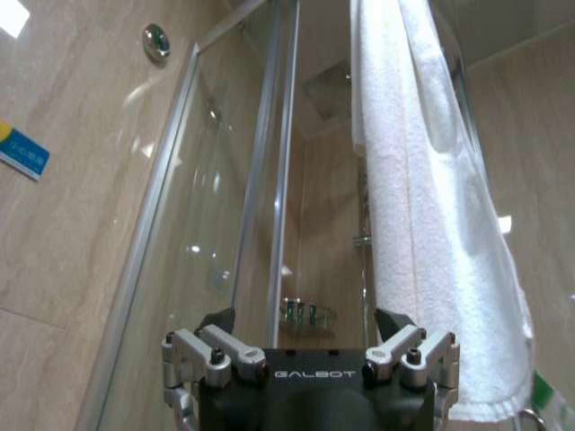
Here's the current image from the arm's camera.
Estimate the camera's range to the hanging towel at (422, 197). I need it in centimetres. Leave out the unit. 45.9
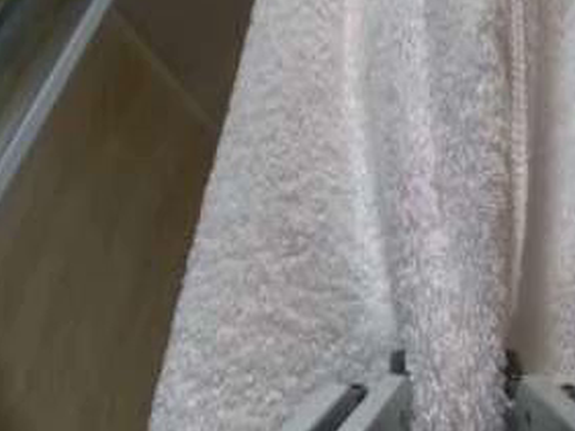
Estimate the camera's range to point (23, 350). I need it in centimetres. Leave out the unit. 86.7
